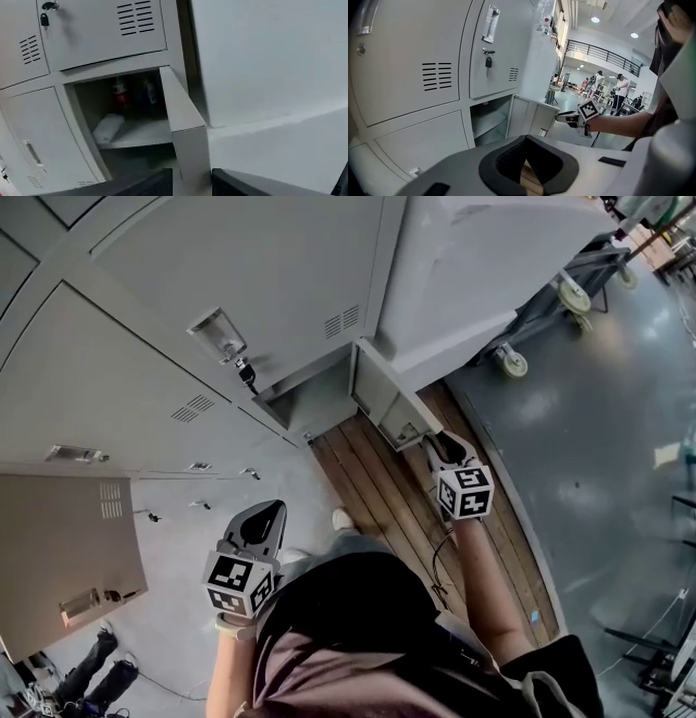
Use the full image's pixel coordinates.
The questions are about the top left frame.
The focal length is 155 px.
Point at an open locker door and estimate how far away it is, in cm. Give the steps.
Position in the image: (178, 125)
Edge pixels: (179, 170), (210, 164)
Size in the image = √((210 - 179)² + (170 - 164)²) = 32 px
Physical size ≈ 2.1 cm
Distance = focal length · physical size / size in the image = 155 · 2.1 / 32 = 10.2 cm
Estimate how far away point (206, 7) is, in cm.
24.7
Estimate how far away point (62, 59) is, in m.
0.276
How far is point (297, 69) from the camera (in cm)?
28.7
